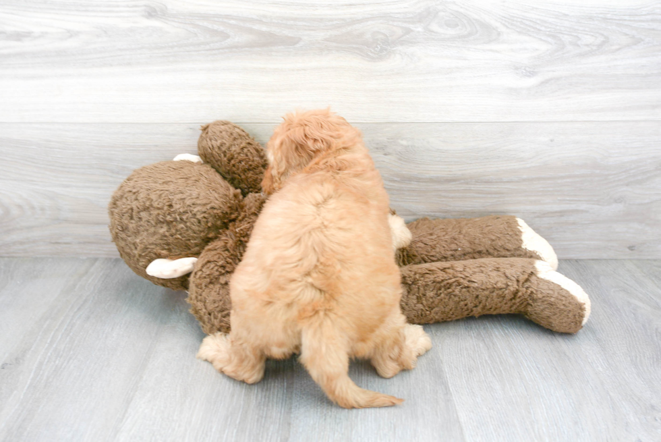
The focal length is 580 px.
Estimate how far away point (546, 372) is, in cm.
67.5
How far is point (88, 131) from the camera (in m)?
0.801
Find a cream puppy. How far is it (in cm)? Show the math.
Position in the image: (319, 268)
Edges: (321, 110), (327, 395)
Span in the image = sqrt((327 - 321)**2 + (395 - 110)**2) = 285 px
True span ~ 29.3 cm
Distance = focal length * true span / span in the image = 580 * 29.3 / 285 = 59.6 cm
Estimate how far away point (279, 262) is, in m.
0.570
